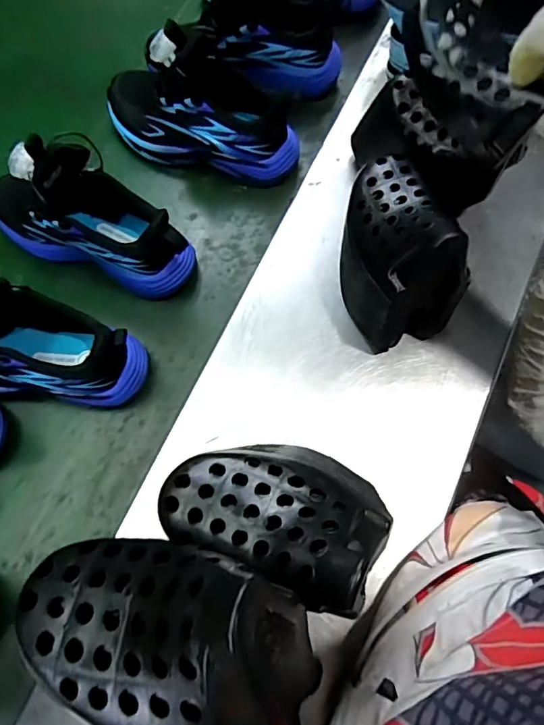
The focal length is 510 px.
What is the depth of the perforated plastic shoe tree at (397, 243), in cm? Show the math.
Opposite edges: (386, 156), (386, 351)
Physical size across the line of sight ~ 16.2 cm
Size in pixels = 351 - 156 = 195 px
Depth = focal length * physical size / size in pixels = 510 * 16.2 / 195 = 42.4 cm
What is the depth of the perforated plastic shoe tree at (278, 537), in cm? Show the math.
Opposite edges: (175, 468), (371, 569)
Physical size across the line of sight ~ 12.6 cm
Size in pixels = sqrt((371 - 175)**2 + (569 - 468)**2) = 220 px
Depth = focal length * physical size / size in pixels = 510 * 12.6 / 220 = 29.2 cm
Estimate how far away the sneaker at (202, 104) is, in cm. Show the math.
Opposite edges: (150, 37), (294, 168)
Physical size across the line of sight ~ 18.7 cm
Size in pixels = sqrt((294 - 150)**2 + (168 - 37)**2) = 195 px
Depth = focal length * physical size / size in pixels = 510 * 18.7 / 195 = 48.9 cm
